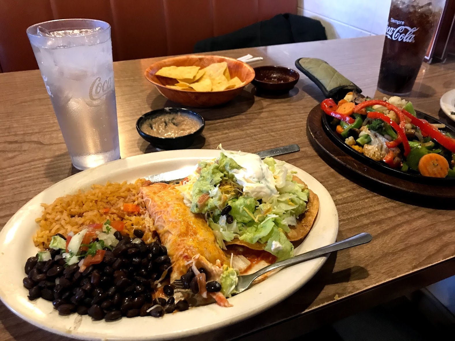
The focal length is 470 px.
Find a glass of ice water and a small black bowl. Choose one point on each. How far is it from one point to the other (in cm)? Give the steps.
Glass of ice water: at (80, 86), depth ≈ 50.1 cm
Small black bowl: at (170, 140), depth ≈ 57.2 cm
Difference across the image ≈ 10.3 cm
Depth difference = 57.2 - 50.1 = 7.1 cm
Straight-line distance = sqrt(difference across the image^2 + depth difference^2) = sqrt(10.3^2 + 7.1^2) = 12.5 cm
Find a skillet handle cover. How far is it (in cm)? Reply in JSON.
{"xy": [326, 77], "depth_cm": 72.6}
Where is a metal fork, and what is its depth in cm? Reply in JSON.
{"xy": [296, 259], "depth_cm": 41.6}
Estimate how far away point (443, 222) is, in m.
0.502
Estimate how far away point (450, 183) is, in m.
0.525
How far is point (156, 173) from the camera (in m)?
0.536
